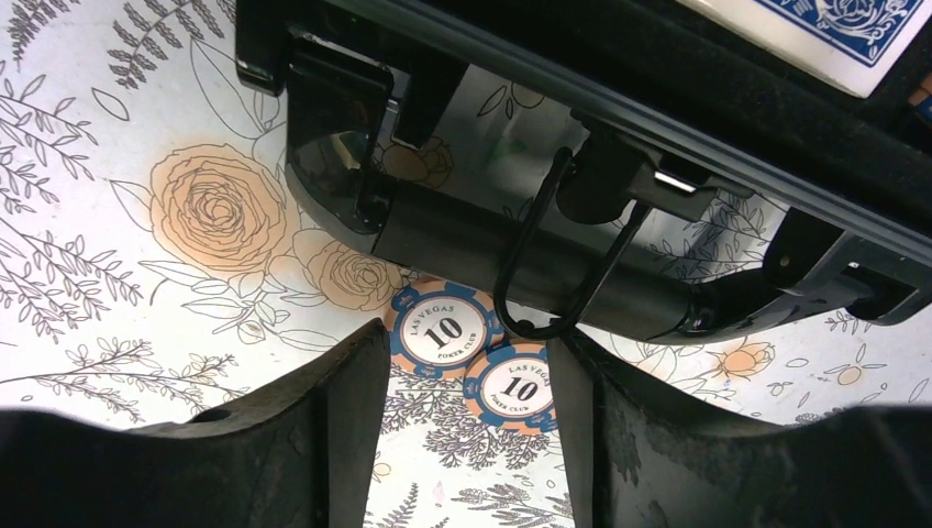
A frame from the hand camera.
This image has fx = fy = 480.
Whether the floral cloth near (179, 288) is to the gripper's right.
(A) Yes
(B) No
(B)
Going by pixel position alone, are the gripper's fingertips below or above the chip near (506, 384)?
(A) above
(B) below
(A)
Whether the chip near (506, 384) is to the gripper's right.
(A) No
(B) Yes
(B)
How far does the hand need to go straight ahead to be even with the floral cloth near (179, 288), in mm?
6 mm
